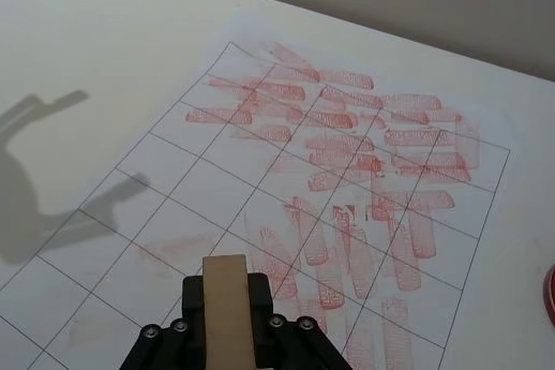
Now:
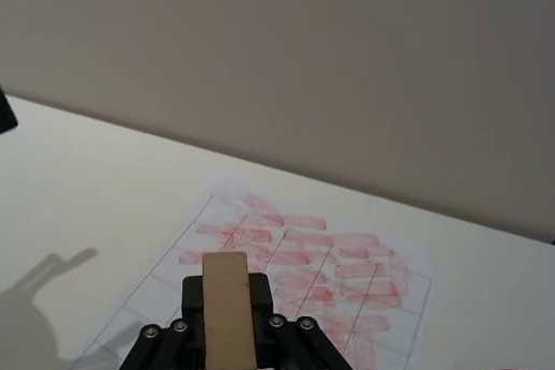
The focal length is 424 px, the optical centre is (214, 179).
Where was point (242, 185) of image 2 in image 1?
[269, 32]
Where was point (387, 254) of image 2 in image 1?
[452, 120]
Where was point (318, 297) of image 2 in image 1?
[364, 167]
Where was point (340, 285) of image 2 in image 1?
[391, 154]
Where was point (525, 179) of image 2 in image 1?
out of view
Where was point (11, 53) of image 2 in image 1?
out of view
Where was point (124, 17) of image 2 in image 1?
out of view
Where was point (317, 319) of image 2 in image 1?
[362, 191]
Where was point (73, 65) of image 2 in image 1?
out of view
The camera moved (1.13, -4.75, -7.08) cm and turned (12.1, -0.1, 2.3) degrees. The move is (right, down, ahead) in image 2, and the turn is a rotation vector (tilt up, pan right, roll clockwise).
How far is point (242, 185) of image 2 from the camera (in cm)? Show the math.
Same point in image 1: (269, 32)
Lens distortion: small
With the camera's turn undone = (269, 32) rotated by (-12.1, 0.1, -2.3) degrees = (263, 125)
Shift in y = 125 − 185 = -60 px
Pixels from centre = 125 − 179 = -54 px
Depth = (focal length × move down − pixels from centre × move ahead) ÷ shift = (424 × (-4.75) − (-54) × (-7.08)) ÷ (-60) = (-2014 − 382.32) ÷ (-60) = -2396.32 ÷ (-60) = 39.9 cm
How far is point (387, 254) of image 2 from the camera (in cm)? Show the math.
Same point in image 1: (452, 120)
Lens distortion: small
With the camera's turn undone = (452, 120) rotated by (-12.1, 0.1, -2.3) degrees = (450, 200)
Shift in x = 450 − 387 = 63 px
Pixels from centre = 450 − 214 = 236 px
Depth = (focal length × move right − pixels from centre × move ahead) ÷ shift = (424 × 1.13 − 236 × (-7.08)) ÷ 63 = (479.12 − (-1670.88)) ÷ 63 = 2150 ÷ 63 = 34.1 cm
